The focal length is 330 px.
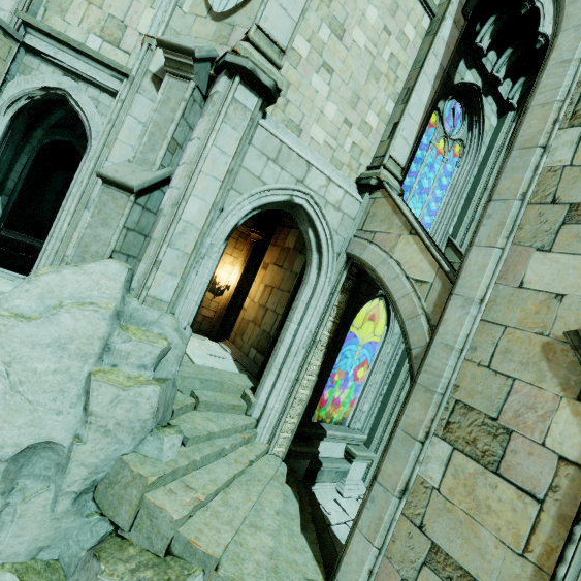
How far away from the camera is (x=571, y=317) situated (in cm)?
446

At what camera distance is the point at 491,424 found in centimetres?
474

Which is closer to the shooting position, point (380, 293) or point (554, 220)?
point (554, 220)

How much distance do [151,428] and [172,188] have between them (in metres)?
4.13

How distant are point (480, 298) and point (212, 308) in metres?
9.75

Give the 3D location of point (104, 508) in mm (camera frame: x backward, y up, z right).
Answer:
(-5182, -3401, -2905)

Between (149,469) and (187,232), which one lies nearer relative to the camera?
(149,469)

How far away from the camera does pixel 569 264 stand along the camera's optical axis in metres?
4.68

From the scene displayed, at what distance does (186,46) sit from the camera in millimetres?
5647

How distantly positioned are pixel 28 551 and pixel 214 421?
332 cm

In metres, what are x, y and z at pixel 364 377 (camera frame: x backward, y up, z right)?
(-10.69, -2.80, 2.39)

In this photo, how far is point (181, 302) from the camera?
6.29 metres

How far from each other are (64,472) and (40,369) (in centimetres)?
154

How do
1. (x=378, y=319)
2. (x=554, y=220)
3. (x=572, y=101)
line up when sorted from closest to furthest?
(x=554, y=220) → (x=572, y=101) → (x=378, y=319)

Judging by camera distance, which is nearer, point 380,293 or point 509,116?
point 380,293

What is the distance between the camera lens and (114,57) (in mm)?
10026

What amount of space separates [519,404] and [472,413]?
0.65m

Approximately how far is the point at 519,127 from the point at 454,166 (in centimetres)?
561

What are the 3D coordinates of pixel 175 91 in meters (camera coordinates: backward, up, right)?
(-6.09, 3.69, -2.13)

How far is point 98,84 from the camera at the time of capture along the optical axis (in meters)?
10.0

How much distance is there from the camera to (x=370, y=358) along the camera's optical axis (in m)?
10.7

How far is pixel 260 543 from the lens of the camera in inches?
214

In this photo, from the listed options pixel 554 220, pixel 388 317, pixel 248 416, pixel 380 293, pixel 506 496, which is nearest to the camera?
pixel 506 496
